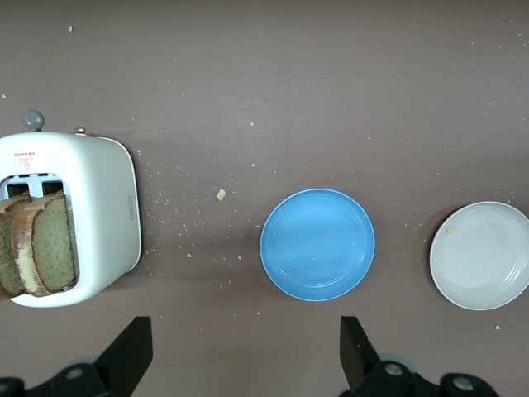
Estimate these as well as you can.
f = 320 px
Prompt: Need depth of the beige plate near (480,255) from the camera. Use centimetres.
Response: 57.8 centimetres

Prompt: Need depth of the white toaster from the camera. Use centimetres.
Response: 42.1 centimetres

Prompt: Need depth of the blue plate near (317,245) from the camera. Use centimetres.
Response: 56.6 centimetres

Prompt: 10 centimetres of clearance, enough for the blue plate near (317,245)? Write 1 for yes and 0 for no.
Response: 0

